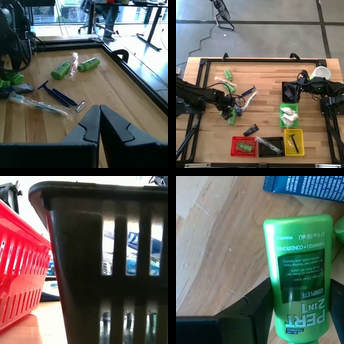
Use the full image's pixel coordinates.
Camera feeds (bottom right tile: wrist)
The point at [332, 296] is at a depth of 0.08 meters.
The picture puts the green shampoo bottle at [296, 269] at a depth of 0.07 meters.
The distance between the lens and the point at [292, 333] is 0.09 meters.
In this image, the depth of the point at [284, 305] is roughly 0.08 meters.
